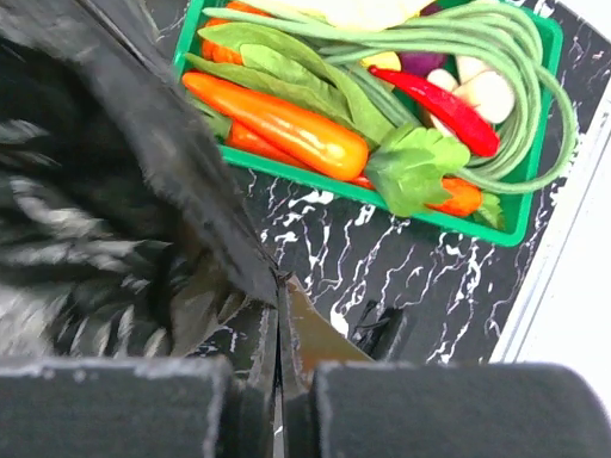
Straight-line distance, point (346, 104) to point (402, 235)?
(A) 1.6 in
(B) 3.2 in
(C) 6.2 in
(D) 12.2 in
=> C
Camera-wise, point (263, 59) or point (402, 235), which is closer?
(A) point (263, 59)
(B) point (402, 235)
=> A
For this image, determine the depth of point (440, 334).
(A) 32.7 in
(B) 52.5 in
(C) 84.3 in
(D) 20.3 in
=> D
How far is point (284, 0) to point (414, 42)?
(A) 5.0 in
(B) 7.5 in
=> A
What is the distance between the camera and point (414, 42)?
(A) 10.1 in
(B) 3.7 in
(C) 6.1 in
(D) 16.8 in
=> D
